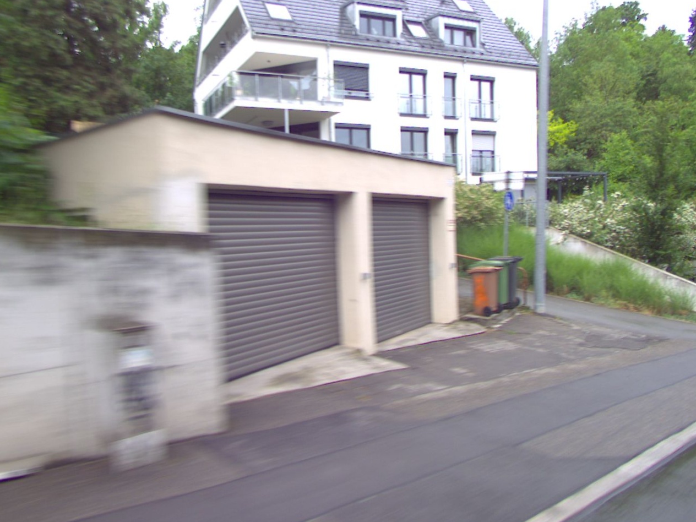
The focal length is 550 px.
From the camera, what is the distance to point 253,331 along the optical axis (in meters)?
6.23

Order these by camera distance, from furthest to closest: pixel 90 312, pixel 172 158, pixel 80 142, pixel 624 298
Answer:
1. pixel 624 298
2. pixel 80 142
3. pixel 172 158
4. pixel 90 312

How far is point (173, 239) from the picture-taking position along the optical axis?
403 centimetres

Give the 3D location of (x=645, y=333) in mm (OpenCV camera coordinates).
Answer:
(5725, 1363, 11306)

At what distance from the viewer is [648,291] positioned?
48.1 feet

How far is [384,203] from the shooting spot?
29.5 ft

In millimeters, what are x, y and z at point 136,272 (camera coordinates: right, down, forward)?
(-1542, 84, 3837)

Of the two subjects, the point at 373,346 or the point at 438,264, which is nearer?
the point at 373,346

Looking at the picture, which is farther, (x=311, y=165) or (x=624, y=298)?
(x=624, y=298)

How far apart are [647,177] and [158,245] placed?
20427 millimetres

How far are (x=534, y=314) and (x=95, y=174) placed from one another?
31.2 feet

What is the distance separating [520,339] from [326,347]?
12.8 ft

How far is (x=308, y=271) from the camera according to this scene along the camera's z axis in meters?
7.19

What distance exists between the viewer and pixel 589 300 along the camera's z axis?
1454 centimetres

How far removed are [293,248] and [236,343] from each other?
147 centimetres

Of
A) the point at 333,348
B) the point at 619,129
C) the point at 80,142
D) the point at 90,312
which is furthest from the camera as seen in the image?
the point at 619,129

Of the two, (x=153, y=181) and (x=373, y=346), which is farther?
(x=373, y=346)

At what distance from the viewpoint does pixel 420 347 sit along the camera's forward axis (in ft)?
28.1

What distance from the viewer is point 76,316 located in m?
3.53

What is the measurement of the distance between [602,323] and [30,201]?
10722 mm

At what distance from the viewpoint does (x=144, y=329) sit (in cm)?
357

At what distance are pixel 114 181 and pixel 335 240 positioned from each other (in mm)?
3306

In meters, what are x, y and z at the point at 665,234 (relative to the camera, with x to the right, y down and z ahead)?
(10.93, -0.88, 20.27)
